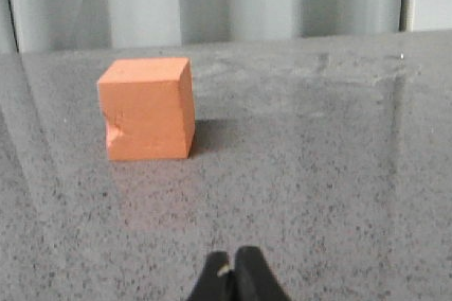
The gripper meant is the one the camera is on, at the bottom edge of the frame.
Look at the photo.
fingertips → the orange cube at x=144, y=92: 27cm
